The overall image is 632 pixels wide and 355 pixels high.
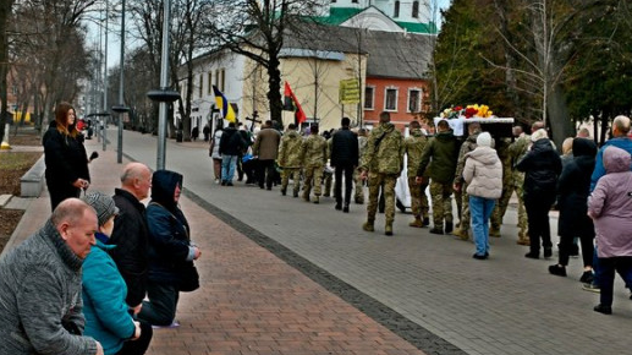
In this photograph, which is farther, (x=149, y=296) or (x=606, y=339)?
(x=606, y=339)

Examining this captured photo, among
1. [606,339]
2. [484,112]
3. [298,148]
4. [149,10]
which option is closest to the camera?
[606,339]

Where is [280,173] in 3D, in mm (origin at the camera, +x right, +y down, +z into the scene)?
(-983, -119, 23776)

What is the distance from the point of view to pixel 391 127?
1451cm

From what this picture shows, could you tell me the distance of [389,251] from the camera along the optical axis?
41.0ft

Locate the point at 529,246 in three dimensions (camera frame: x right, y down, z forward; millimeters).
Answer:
(3197, 1033, 13035)

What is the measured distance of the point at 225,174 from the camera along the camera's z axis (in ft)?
78.1

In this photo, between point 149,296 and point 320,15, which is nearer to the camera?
point 149,296

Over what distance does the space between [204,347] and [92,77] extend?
72.2 meters

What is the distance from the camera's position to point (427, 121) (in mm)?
46052

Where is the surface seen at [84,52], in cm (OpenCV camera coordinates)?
(-1607, -872, 5923)

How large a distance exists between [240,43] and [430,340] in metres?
46.4

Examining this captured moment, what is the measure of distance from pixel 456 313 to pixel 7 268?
558 cm

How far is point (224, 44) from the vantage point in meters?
51.6

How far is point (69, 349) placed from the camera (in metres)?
3.85

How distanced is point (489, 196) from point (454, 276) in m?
1.67

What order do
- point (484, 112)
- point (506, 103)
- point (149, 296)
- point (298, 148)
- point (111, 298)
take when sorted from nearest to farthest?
point (111, 298), point (149, 296), point (484, 112), point (298, 148), point (506, 103)

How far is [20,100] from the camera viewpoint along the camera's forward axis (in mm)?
70553

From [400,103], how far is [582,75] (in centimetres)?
4322

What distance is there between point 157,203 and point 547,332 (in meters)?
3.97

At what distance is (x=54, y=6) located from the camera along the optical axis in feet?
65.2

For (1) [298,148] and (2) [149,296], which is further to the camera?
(1) [298,148]

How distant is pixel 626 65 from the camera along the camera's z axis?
3706cm
